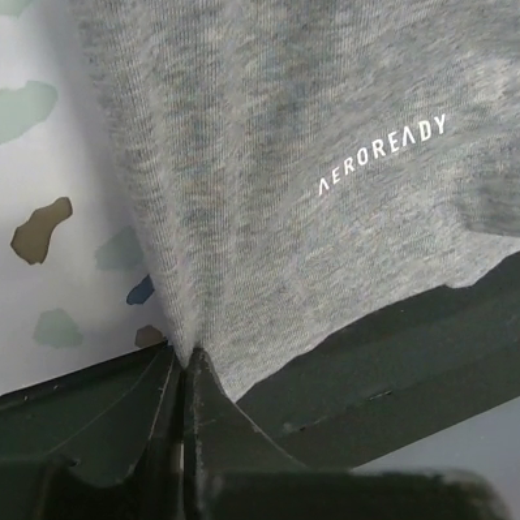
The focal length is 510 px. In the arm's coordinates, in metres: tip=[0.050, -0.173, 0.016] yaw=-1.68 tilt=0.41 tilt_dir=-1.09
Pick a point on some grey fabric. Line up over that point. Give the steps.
Grey fabric: at (344, 130)
Where the gripper would land: (173, 332)
Gap right in the picture ≈ 0.046 m
Gap up in the picture ≈ 0.060 m
Picture right, in the arm's axes = (cos(yaw), sin(yaw)) = (cos(-1.68), sin(-1.68)) = (-0.109, -0.994)
Picture up, in the arm's axes = (-sin(yaw), cos(yaw)) = (0.994, -0.109)
Move = gap right × picture right + gap up × picture up = 0.046 × (-0.109, -0.994) + 0.060 × (0.994, -0.109) = (0.055, -0.052) m
Target = tip + move = (0.050, -0.173) + (0.055, -0.052) = (0.105, -0.225) m
Distance to move = √(0.055² + (-0.052)²) = 0.076 m
Lined up before moving (within 0.02 m)? 0.076 ≥ 0.02, so no
